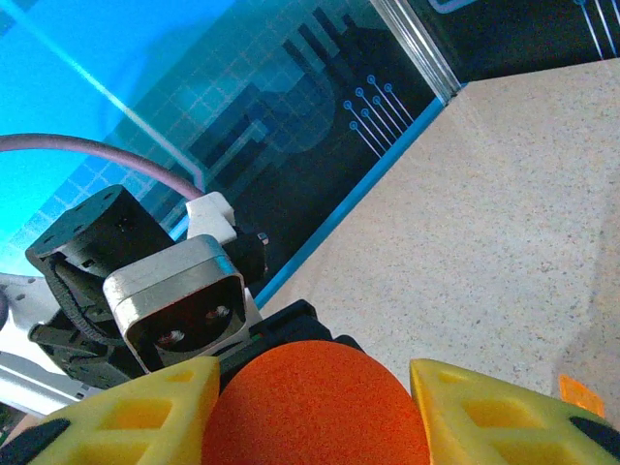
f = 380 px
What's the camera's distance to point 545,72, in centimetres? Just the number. 59.5
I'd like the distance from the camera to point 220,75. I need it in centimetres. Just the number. 68.7
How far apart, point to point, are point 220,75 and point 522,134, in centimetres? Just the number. 51.2
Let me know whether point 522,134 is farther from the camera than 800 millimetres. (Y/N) N.
